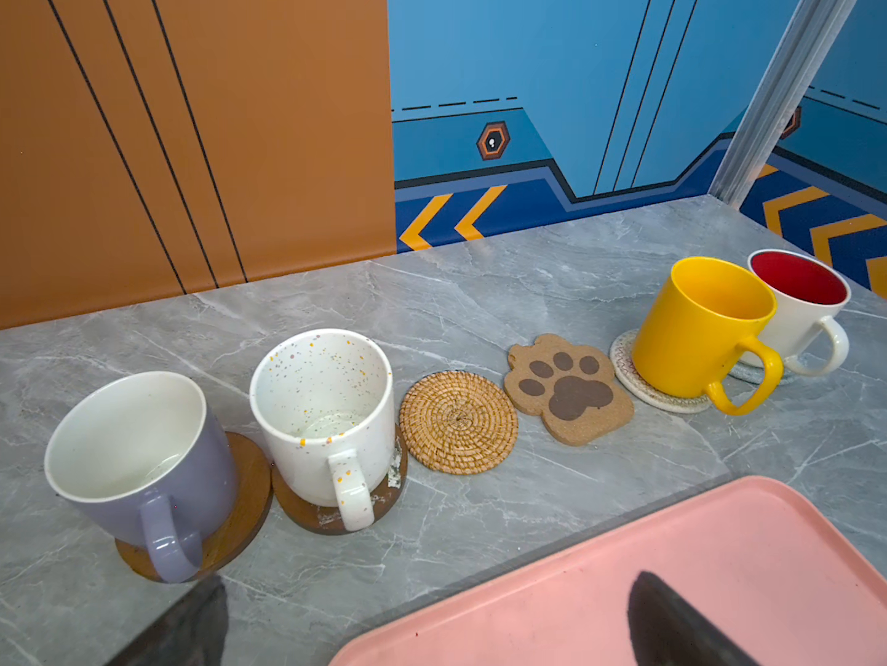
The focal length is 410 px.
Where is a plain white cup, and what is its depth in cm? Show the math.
Pixel: (811, 288)
Edges: (795, 253), (814, 375)
Size in pixels = √((814 - 795)² + (375 - 253)²) = 123 px
True size ≈ 12.2 cm
Depth = focal length · true size / size in pixels = 410 · 12.2 / 123 = 40.7 cm
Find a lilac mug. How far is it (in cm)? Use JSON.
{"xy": [138, 460], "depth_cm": 30.1}
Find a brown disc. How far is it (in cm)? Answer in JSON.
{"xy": [458, 417], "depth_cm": 37.5}
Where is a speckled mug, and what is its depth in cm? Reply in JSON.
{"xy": [323, 401], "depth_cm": 33.7}
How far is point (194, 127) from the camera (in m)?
0.41
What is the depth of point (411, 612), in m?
0.28
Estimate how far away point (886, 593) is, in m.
0.28
